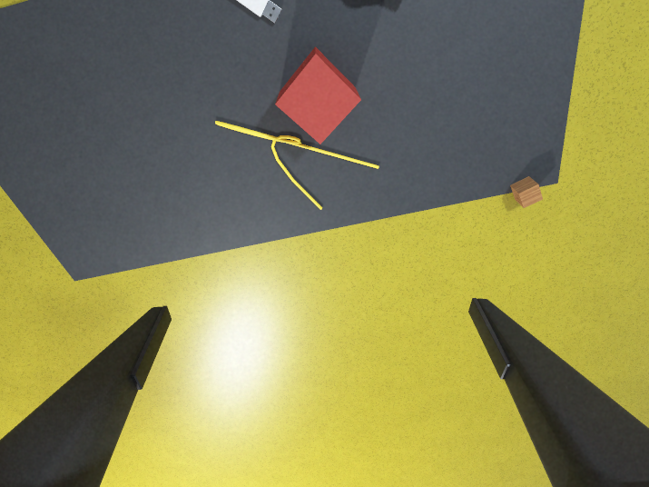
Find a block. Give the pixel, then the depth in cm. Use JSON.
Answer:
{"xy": [318, 96], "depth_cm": 29.6}

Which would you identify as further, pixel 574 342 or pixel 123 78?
pixel 574 342

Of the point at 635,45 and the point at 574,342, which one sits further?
the point at 574,342

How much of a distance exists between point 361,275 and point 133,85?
315 mm

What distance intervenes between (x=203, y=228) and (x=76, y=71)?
18.4 cm

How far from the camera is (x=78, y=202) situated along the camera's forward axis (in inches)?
15.62

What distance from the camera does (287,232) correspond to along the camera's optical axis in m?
0.425

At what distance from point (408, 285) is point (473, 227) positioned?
10.8 cm

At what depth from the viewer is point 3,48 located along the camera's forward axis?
0.315 meters

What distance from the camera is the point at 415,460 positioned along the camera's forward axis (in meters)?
0.728

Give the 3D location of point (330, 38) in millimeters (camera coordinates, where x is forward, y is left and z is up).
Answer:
(317, -6, 177)

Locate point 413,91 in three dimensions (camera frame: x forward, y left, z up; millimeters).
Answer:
(343, -83, 142)

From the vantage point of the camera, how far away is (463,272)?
18.33 inches

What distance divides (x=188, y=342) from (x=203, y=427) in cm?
22.0

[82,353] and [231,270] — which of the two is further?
[82,353]

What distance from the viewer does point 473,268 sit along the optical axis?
0.463m

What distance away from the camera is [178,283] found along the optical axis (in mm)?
464

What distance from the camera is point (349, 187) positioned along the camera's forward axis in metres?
0.396
